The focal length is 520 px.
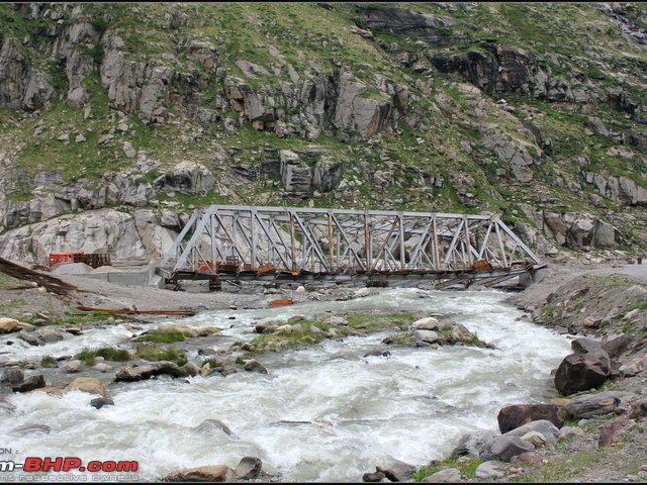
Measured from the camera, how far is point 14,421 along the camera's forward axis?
470 inches

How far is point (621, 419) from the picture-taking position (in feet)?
36.0

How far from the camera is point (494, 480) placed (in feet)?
29.6

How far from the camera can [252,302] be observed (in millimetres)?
42041

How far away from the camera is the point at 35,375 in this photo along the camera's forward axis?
14755 millimetres

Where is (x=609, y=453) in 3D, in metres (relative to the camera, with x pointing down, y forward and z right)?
(3.70, 9.23, 5.01)

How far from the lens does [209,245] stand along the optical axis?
65765mm

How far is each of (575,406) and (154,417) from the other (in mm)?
10294

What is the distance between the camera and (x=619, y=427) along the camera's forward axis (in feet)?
34.5

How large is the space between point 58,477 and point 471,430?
9097mm

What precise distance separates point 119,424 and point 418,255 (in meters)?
42.2

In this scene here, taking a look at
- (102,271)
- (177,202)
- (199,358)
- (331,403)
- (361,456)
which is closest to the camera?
(361,456)

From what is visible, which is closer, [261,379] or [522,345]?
[261,379]

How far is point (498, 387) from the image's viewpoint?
16.5 m

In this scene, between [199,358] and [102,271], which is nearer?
[199,358]

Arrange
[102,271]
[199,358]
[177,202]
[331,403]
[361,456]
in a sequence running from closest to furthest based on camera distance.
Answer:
1. [361,456]
2. [331,403]
3. [199,358]
4. [102,271]
5. [177,202]

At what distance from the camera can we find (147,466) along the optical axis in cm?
1026

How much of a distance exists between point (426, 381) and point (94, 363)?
450 inches

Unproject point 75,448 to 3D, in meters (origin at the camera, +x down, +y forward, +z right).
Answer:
(4.34, 10.84, -5.23)

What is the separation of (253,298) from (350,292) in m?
9.55

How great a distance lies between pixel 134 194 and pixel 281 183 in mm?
21684

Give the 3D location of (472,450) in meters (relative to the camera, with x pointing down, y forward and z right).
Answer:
(4.32, 10.87, 3.10)

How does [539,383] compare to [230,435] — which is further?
[539,383]
